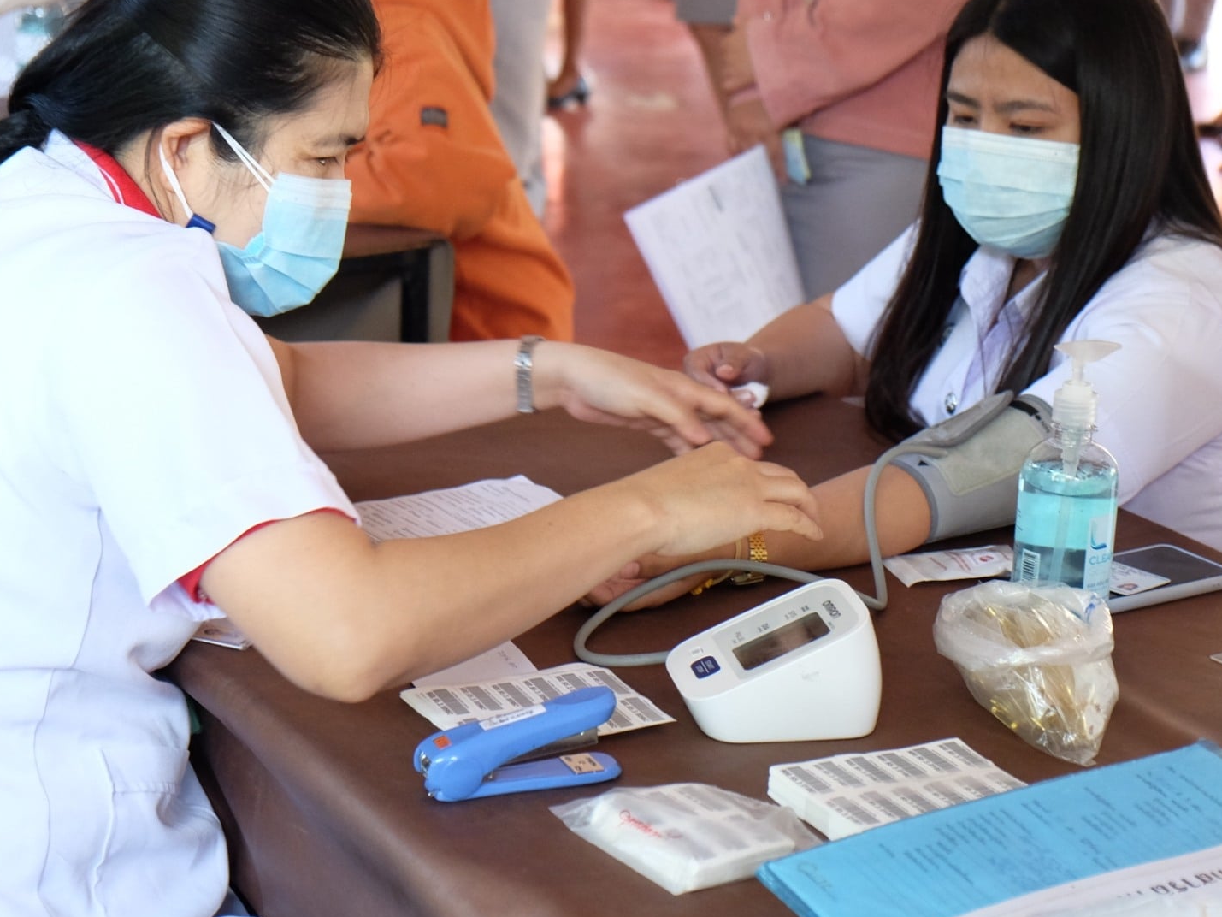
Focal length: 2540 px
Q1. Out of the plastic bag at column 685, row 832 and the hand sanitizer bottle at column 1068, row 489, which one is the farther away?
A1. It's the hand sanitizer bottle.

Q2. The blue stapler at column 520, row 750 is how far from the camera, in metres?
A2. About 1.667 metres from the camera.

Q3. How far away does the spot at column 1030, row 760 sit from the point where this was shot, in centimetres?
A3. Around 171.7 centimetres.

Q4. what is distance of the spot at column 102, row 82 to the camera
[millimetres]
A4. The spot at column 102, row 82 sits about 1807 millimetres away.

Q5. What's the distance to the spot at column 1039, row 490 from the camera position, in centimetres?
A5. Maybe 185.7 centimetres.

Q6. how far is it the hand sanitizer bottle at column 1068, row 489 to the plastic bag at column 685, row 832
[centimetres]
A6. It comes to 42.7 centimetres.

